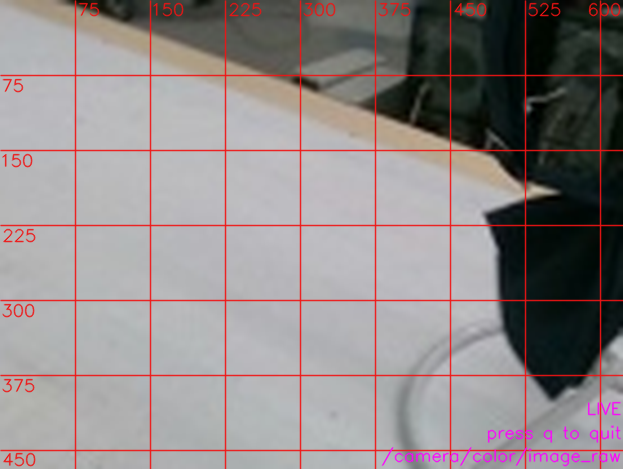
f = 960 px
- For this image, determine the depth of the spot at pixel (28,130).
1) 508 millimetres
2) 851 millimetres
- 1
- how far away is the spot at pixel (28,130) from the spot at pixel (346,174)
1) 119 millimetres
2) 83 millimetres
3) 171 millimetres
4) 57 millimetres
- 3
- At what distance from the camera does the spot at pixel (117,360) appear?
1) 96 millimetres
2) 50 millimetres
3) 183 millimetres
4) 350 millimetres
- 4
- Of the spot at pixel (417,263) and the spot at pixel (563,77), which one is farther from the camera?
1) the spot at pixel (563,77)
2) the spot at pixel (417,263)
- 1
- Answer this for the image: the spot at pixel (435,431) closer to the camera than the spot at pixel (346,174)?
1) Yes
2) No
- 1
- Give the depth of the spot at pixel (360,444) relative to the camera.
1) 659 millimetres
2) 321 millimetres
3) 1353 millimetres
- 2
